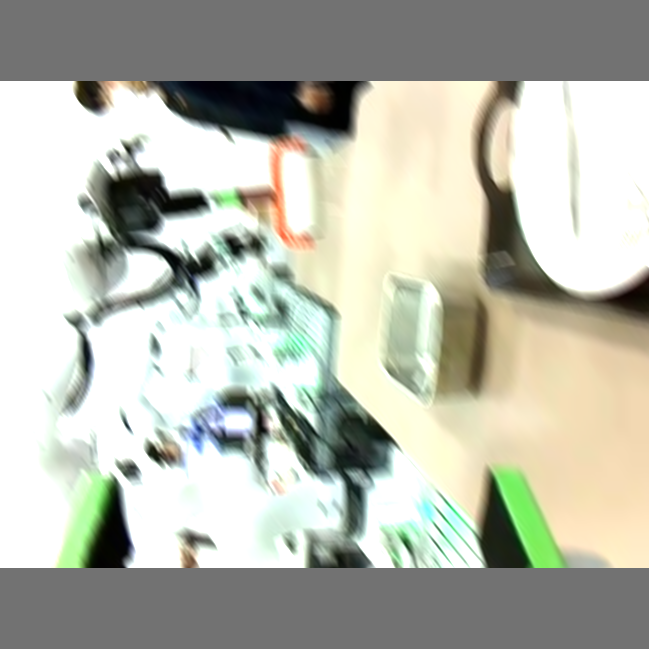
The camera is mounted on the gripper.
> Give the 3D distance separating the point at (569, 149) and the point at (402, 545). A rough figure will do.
Approximately 34 in.
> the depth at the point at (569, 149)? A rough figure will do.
Approximately 19 in.
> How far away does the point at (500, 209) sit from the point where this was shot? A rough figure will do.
Approximately 24 in.
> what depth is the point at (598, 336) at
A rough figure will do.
Approximately 19 in.
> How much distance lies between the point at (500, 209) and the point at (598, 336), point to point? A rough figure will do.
Approximately 7 in.
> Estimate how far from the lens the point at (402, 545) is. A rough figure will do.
Approximately 45 in.
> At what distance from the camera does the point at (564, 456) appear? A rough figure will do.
Approximately 20 in.
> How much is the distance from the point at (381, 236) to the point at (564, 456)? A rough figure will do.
Approximately 25 in.
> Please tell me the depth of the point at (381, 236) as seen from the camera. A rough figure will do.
Approximately 42 in.
